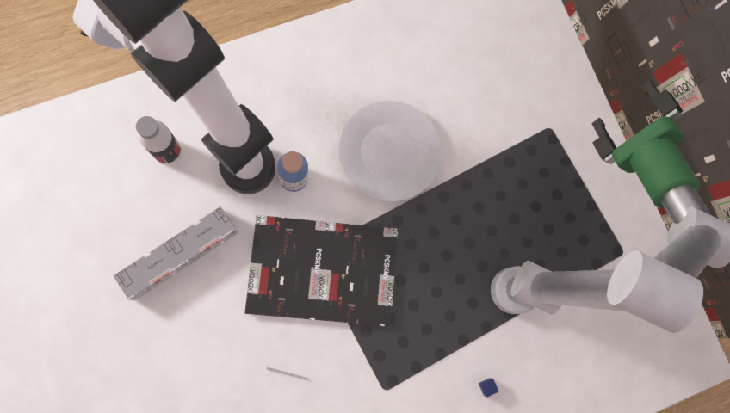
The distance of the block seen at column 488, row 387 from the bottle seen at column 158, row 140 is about 0.632 m.
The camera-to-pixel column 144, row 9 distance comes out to 0.592 m.
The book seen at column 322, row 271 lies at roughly 1.030 m from the camera.
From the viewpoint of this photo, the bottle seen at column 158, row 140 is 0.938 m away.
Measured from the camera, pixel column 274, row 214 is 1.052 m away.
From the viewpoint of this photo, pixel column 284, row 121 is 1.080 m away.
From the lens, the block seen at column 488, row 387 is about 1.016 m away.
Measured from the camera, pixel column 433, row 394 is 1.027 m away.
